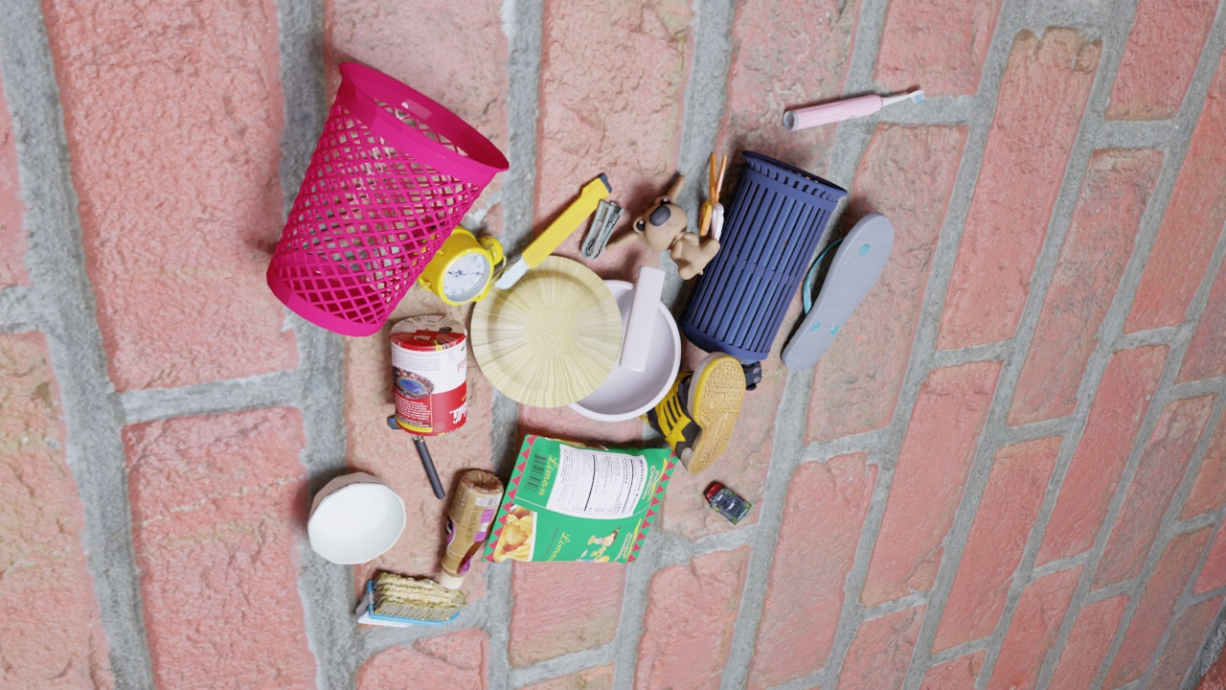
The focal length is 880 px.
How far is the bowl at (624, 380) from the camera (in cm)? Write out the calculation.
Edges: (653, 268), (610, 422)
True size across the view ≈ 20.4 cm
Size in the image = √((653 - 610)² + (422 - 268)²) = 160 px
Depth = focal length × true size / size in the image = 880 × 20.4 / 160 = 112.2 cm
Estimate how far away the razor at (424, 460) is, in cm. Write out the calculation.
Edges: (390, 415), (444, 497)
True size across the view ≈ 12.4 cm
Size in the image = √((444 - 390)² + (497 - 415)²) = 98 px
Depth = focal length × true size / size in the image = 880 × 12.4 / 98 = 111.3 cm
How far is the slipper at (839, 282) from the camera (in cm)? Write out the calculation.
Edges: (883, 215), (799, 370)
True size across the view ≈ 25.7 cm
Size in the image = √((883 - 799)² + (370 - 215)²) = 176 px
Depth = focal length × true size / size in the image = 880 × 25.7 / 176 = 128.5 cm
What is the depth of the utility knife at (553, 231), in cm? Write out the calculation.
Edges: (607, 177), (500, 289)
True size across the view ≈ 18.5 cm
Size in the image = √((607 - 500)² + (289 - 177)²) = 155 px
Depth = focal length × true size / size in the image = 880 × 18.5 / 155 = 105.0 cm
